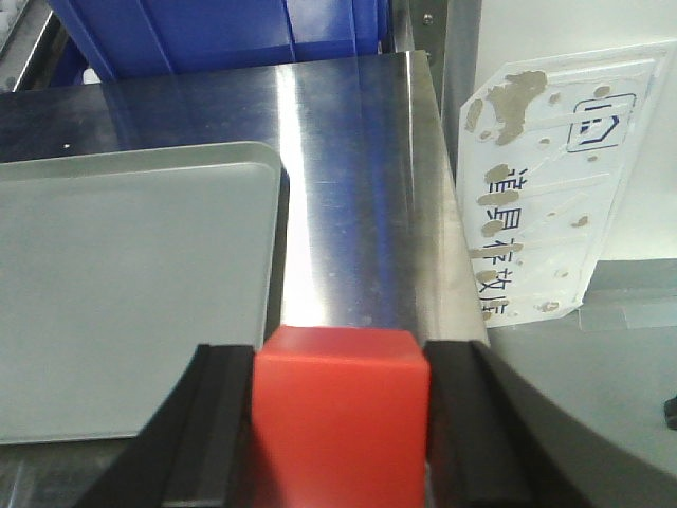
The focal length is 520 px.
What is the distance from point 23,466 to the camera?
293 mm

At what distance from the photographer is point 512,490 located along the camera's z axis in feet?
0.25

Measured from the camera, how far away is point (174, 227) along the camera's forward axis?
39.9 centimetres

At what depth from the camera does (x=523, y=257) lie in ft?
3.44

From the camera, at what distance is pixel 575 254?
3.463ft

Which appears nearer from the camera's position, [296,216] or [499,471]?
[499,471]

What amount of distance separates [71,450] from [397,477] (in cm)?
26.5

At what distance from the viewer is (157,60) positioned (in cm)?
57.4

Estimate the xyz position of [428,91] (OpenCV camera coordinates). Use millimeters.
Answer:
(86, -133, 490)

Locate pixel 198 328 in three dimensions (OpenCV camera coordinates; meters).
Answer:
(-0.088, 0.060, 0.335)

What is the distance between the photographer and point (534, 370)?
1.13 meters

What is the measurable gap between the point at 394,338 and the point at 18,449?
28.6 centimetres

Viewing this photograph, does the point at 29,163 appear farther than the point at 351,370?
Yes

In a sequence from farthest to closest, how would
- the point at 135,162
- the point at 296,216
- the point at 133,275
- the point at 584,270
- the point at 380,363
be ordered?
the point at 584,270, the point at 135,162, the point at 296,216, the point at 133,275, the point at 380,363

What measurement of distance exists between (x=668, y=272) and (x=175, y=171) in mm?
1121

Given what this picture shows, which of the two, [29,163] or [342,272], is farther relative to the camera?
[29,163]

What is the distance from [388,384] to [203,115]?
0.46m

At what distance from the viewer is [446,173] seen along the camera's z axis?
1.349 feet

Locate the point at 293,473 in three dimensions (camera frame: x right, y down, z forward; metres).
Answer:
(-0.008, 0.044, 0.096)

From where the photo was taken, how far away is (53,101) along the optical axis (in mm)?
562

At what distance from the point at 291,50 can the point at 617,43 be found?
491mm

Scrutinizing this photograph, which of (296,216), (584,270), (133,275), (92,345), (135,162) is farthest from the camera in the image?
(584,270)

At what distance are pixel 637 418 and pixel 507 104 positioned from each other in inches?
26.98
